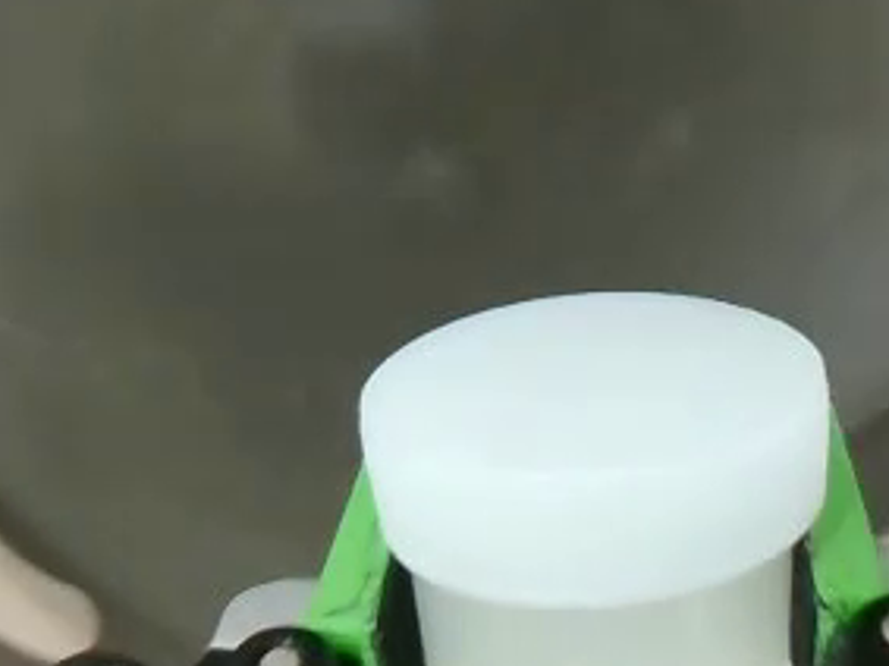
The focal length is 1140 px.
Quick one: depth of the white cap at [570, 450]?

0.110 meters

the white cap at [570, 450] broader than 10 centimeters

Nope

